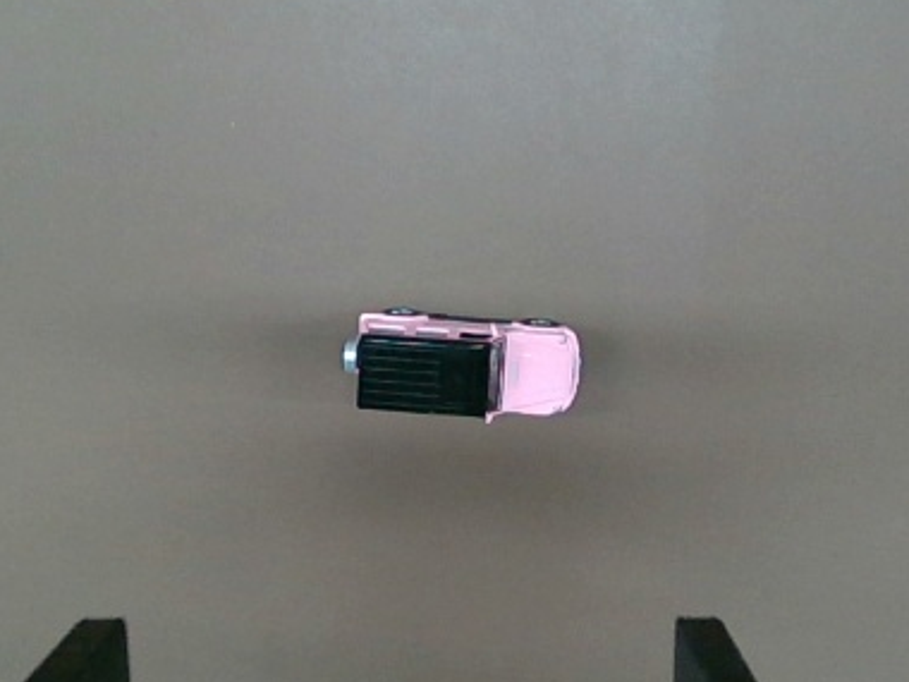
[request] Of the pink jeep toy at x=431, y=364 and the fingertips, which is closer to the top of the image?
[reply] The pink jeep toy at x=431, y=364
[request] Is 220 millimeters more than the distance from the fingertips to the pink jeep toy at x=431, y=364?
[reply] No
